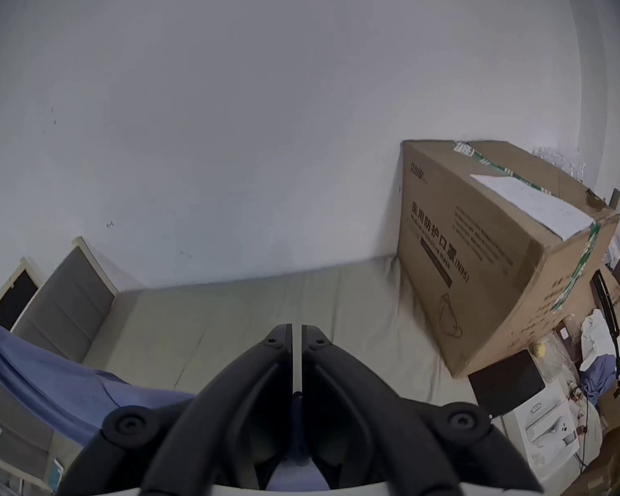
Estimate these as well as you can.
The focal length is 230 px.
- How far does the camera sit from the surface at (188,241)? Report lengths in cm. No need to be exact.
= 89
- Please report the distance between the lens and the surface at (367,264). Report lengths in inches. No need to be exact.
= 39
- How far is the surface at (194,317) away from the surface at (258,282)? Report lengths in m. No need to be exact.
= 0.31
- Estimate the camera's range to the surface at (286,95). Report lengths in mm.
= 603
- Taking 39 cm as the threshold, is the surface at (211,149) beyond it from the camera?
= Yes.
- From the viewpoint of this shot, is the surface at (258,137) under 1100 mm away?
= Yes.
